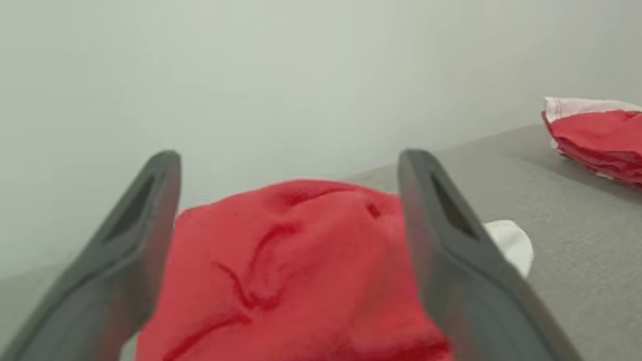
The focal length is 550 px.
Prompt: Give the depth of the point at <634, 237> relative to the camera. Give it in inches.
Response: About 16.5 inches.

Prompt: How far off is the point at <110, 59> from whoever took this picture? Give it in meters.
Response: About 0.507 meters.

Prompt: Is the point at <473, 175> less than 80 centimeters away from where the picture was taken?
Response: Yes.

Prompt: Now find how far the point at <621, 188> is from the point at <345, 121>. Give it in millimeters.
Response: About 309 millimeters.

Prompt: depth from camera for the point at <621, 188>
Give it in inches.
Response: About 19.4 inches.

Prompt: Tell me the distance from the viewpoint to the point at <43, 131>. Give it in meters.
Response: About 0.497 meters.

